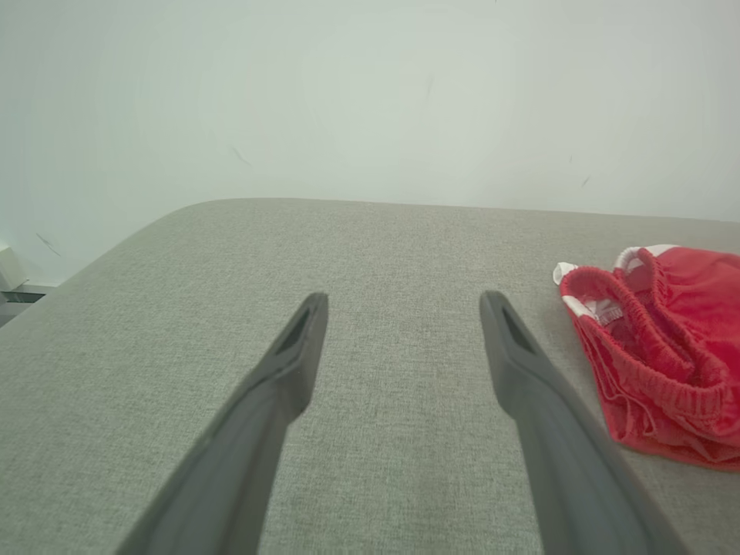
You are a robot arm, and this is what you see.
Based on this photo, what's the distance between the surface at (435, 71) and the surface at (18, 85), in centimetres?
71.0 centimetres.
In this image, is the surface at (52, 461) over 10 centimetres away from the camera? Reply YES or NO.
YES.
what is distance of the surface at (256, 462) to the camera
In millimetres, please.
65 millimetres.
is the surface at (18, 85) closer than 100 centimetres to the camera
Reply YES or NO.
YES.
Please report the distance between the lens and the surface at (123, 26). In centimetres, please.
60.0 centimetres.
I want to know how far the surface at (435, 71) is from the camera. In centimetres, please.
56.9 centimetres.
